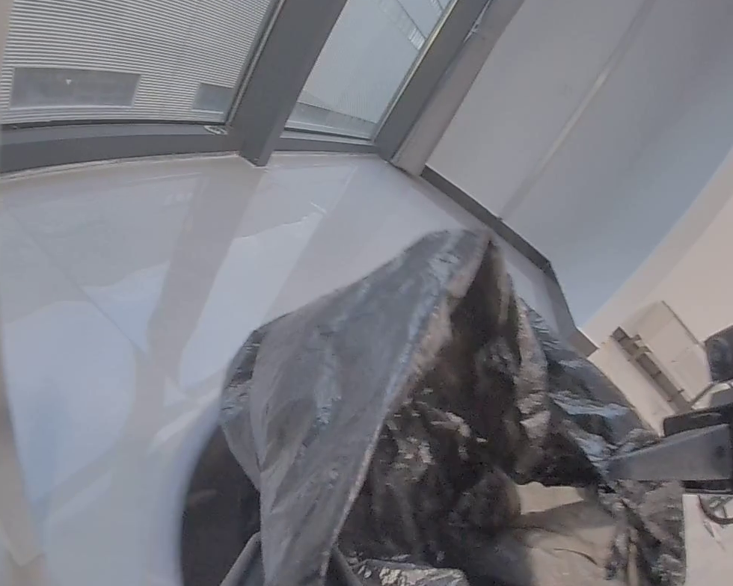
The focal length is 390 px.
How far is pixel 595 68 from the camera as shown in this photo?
2107 mm

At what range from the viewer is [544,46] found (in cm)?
213.1

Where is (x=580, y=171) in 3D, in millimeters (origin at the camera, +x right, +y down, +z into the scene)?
(1352, -762, 2300)

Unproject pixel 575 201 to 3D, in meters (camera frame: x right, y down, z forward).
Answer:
(1.330, -0.585, 2.357)

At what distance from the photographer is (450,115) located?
2380 millimetres

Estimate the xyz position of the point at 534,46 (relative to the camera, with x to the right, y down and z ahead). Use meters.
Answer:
(1.079, -1.501, 2.146)

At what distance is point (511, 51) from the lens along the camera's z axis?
2188 mm

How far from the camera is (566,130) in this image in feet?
7.42

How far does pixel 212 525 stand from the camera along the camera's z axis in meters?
0.29

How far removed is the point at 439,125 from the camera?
239.8 cm

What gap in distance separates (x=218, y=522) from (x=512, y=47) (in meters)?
2.76

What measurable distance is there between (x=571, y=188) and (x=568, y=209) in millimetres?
131

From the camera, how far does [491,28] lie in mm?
2130

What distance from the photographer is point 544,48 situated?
213.9 cm
